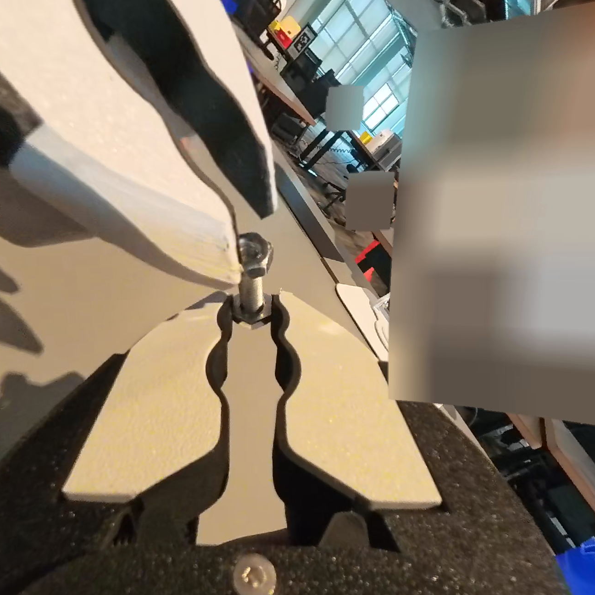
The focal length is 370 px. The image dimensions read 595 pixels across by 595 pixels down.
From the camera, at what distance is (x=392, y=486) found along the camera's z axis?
6.4 centimetres

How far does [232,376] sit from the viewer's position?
269 mm

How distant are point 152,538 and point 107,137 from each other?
67mm

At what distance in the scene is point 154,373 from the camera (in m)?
0.08

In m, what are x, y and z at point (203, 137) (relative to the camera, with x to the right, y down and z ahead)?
(-0.028, -0.045, 0.106)

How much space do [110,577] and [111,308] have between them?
20.2cm

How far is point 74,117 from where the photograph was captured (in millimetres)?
59

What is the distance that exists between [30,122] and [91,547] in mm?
65

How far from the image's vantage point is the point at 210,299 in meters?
0.11

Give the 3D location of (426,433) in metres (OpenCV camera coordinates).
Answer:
(0.025, 0.028, 0.076)

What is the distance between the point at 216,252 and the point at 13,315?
150 millimetres

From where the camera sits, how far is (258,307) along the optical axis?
0.12 meters

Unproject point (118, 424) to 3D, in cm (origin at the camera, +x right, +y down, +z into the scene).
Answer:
(-3.6, 2.6, 6.9)

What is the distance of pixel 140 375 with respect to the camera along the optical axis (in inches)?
3.19

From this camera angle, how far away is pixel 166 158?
0.245 feet

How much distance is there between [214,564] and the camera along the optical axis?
0.153 ft
